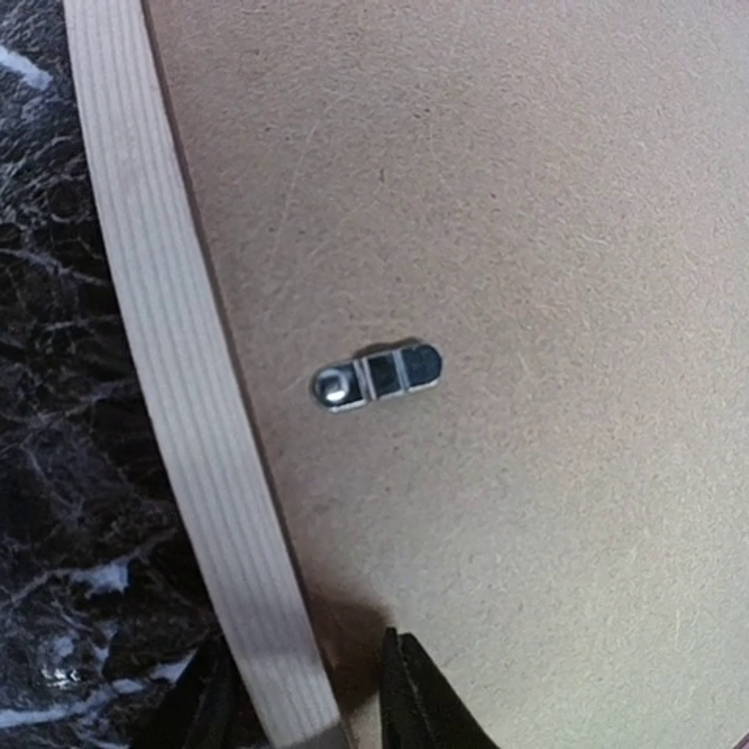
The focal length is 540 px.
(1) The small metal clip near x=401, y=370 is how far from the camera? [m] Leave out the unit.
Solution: 0.102
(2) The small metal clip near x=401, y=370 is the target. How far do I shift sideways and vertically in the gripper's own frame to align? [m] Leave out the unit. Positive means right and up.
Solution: [0.018, 0.047]
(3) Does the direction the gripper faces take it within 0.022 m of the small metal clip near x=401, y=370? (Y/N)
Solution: N
